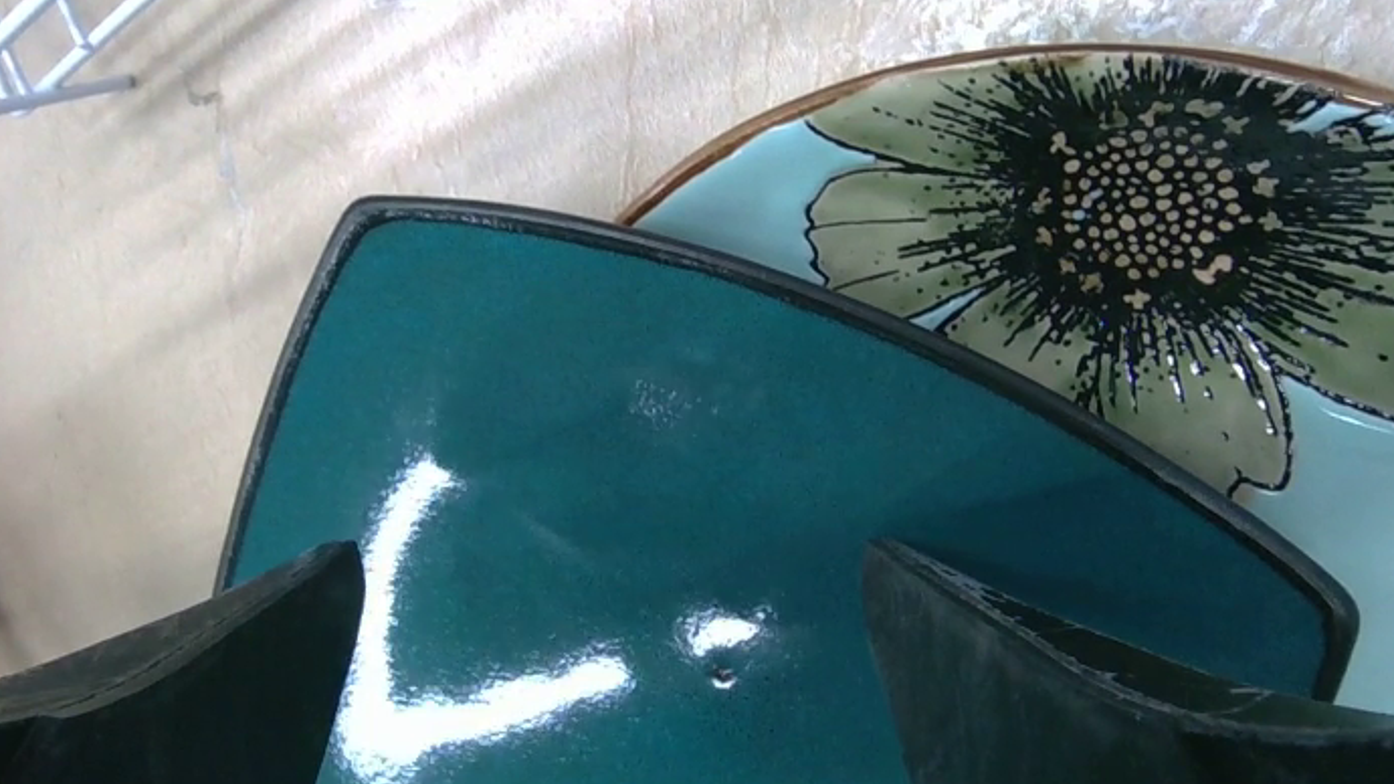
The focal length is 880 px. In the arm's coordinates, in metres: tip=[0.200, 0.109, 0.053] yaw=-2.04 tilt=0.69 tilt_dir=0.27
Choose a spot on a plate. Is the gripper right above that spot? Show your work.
Plate: at (613, 431)
Where the gripper would land: (631, 534)
Error right in the image ≈ -0.004 m
Error up in the image ≈ 0.019 m
Image right, in the arm's axes = (cos(yaw), sin(yaw)) = (cos(-2.04), sin(-2.04)) = (-0.452, -0.892)
Image up, in the arm's axes = (-sin(yaw), cos(yaw)) = (0.892, -0.452)
Move = error right * image right + error up * image up = -0.004 * (-0.452, -0.892) + 0.019 * (0.892, -0.452) = (0.019, -0.005) m
New position = tip + move = (0.200, 0.109) + (0.019, -0.005) = (0.219, 0.104) m
Distance to move = sqrt(0.019^2 + (-0.005)^2) = 0.01965 m
Lined up (within 0.02 m)? 0.01965 < 0.02, so yes
